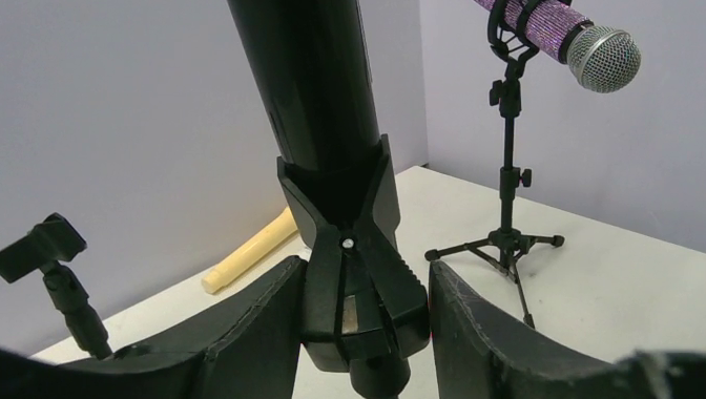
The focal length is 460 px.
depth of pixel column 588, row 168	71.5 cm.
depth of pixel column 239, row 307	10.0 cm.
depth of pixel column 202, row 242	71.0 cm.
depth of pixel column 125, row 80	58.7 cm.
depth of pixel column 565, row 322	50.7 cm.
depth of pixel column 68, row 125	56.2 cm.
